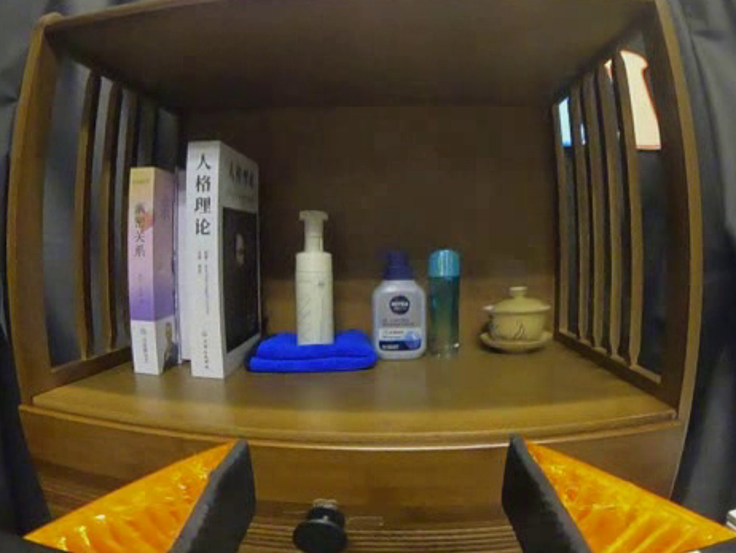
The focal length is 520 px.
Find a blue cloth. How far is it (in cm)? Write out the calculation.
Location: (279, 354)
Edges: (248, 355), (372, 349)
Span in pixels = √((372 - 248)² + (355 - 349)²) = 124 px
Real span ≈ 13.2 cm
Depth = focal length × real span / span in pixels = 520 × 13.2 / 124 = 55.4 cm
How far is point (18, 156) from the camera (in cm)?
36.1
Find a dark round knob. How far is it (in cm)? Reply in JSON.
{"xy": [321, 529], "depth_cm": 30.9}
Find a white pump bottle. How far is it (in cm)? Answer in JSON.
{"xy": [314, 263], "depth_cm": 59.9}
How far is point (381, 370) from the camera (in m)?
0.537
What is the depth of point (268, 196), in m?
0.705
